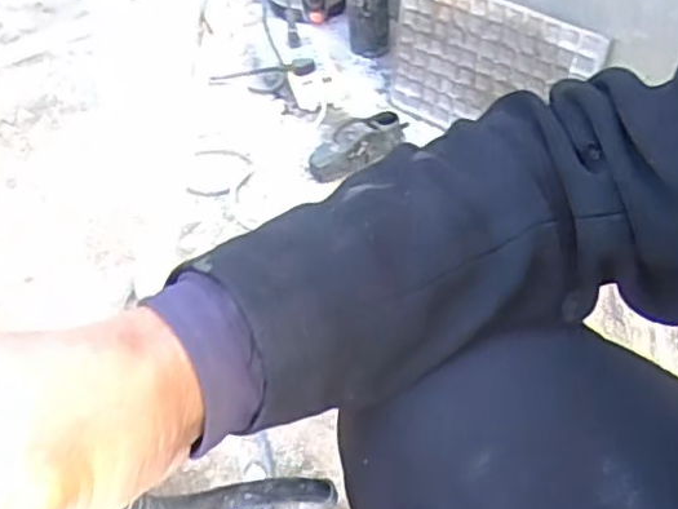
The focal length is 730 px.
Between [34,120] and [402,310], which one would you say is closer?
[402,310]

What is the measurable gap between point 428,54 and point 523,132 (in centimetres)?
78.2

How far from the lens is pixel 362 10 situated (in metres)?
1.214

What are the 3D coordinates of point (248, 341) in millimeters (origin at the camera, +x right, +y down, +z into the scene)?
(-30, 29, 247)

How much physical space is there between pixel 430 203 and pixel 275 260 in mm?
73

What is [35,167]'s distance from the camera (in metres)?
1.122

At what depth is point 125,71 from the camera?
1.250m

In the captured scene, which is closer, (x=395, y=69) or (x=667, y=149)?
(x=667, y=149)

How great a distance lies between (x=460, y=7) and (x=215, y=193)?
16.67 inches

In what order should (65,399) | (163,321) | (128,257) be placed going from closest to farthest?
(65,399)
(163,321)
(128,257)

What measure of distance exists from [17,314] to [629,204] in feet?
2.653

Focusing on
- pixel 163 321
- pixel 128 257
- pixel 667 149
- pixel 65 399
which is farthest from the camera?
pixel 128 257

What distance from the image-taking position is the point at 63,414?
0.208 meters

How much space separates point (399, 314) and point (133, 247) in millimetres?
752

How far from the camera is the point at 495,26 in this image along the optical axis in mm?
984

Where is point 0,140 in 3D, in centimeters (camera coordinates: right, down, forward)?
(-52.0, -17.6, 114.8)

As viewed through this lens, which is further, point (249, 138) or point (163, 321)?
point (249, 138)

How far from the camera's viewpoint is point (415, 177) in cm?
30.5

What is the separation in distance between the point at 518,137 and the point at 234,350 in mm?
159

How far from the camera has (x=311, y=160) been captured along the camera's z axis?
41.26 inches

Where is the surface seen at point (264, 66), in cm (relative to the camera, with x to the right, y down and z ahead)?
(-12.1, -30.6, 119.6)

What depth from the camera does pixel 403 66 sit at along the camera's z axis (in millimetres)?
1105

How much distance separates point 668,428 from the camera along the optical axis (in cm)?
35.4
